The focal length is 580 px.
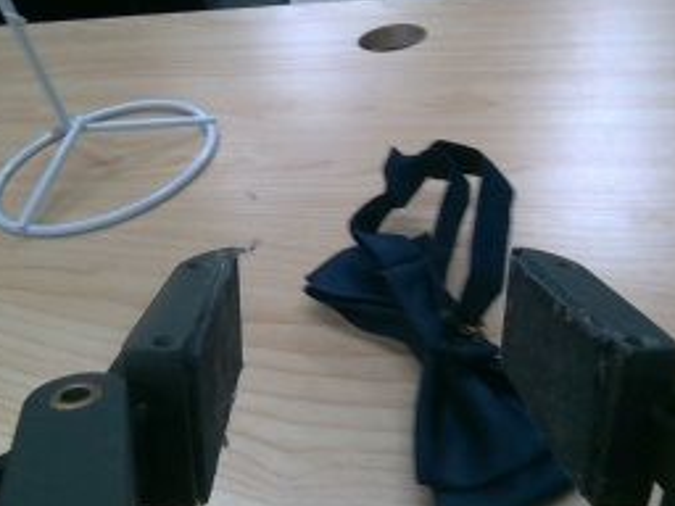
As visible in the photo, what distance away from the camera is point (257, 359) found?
0.210 m

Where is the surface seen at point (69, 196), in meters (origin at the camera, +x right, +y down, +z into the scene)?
(-0.150, -0.032, 0.319)

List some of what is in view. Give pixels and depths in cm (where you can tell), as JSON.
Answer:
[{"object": "table", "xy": [626, 119], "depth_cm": 28.9}, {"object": "navy bow tie", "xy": [436, 343]}]

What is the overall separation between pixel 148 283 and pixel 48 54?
368 millimetres

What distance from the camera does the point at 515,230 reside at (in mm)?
241

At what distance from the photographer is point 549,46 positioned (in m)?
0.363

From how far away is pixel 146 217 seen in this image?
11.44 inches

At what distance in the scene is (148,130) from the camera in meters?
0.364

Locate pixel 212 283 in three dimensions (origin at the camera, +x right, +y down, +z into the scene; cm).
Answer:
(-1.9, 0.5, 8.8)

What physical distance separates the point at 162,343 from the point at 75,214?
0.860ft

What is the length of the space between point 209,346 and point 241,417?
12.3cm

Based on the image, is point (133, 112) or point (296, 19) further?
point (296, 19)

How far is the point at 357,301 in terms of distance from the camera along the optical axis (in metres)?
0.206

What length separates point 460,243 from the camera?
0.785 ft

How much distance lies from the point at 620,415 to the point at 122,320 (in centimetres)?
20.7

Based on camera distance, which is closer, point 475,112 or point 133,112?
point 475,112

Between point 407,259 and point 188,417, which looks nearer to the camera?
point 188,417

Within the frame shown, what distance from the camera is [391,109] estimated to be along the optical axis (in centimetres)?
33.4
